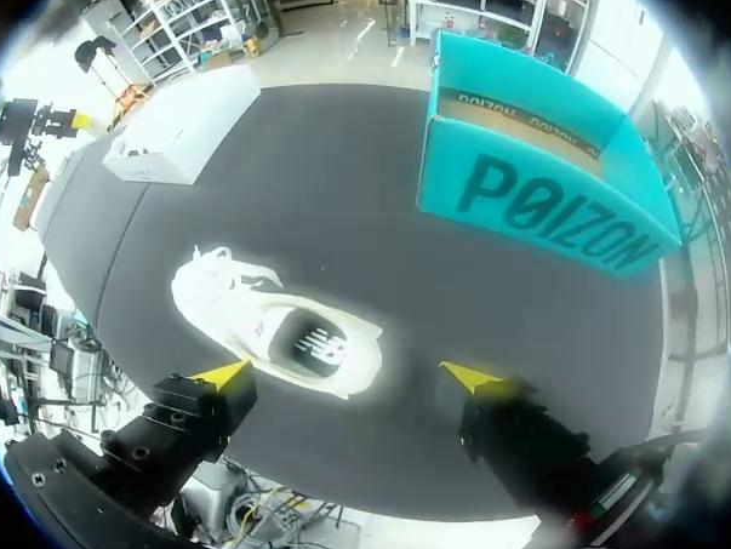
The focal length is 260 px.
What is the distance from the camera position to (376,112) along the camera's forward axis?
0.398m

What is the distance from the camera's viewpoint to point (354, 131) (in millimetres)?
385

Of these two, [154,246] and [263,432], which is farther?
[154,246]

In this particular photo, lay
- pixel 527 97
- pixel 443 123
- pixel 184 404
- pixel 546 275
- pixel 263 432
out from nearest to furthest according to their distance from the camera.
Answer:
pixel 184 404 < pixel 443 123 < pixel 263 432 < pixel 546 275 < pixel 527 97

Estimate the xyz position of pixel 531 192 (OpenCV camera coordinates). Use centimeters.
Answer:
(17.6, -8.5, 21.8)

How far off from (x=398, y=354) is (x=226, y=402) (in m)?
0.226

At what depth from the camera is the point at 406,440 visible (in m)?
0.248

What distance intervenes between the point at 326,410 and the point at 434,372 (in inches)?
5.18

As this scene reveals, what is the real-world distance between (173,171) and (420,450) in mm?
588

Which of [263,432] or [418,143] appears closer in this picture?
[263,432]

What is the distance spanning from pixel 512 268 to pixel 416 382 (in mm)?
189

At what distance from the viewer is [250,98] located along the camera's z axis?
0.435 metres

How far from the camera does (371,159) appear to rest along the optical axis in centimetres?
36.2

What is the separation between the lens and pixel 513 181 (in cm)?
21.6

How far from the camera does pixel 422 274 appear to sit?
30.5 centimetres

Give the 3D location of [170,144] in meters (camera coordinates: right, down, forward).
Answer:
(-0.329, -0.224, 0.299)

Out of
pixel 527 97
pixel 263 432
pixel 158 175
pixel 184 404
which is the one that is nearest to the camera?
pixel 184 404

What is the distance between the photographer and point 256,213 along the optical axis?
35.0cm

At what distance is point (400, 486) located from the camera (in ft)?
0.752

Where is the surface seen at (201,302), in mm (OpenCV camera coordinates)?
(-177, 31, 236)

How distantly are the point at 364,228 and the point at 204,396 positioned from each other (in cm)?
28.7

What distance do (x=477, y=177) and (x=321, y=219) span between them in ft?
0.672

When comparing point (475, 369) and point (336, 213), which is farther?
point (336, 213)
